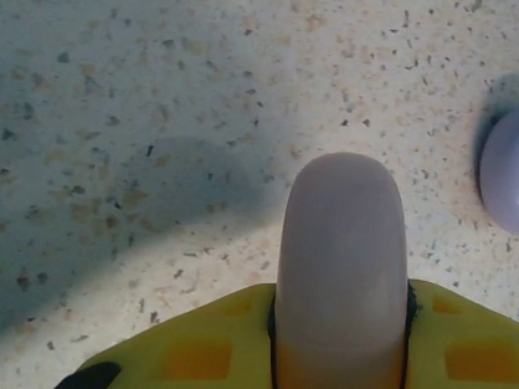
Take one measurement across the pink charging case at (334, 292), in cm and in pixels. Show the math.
Actual span ≈ 2.1 cm
Edges: (276, 292), (407, 292)
Apparent span = 407 - 276 = 131 px
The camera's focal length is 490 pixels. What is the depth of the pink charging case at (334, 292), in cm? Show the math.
Distance from the camera = focal length · actual span / apparent span = 490 · 2.1 / 131 = 7.9 cm
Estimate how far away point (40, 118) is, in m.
0.095
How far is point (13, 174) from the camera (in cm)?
9.2
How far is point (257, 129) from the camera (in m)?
0.124
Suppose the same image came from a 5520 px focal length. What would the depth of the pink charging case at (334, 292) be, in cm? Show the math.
Distance from the camera = focal length · actual span / apparent span = 5520 · 2.1 / 131 = 88.5 cm
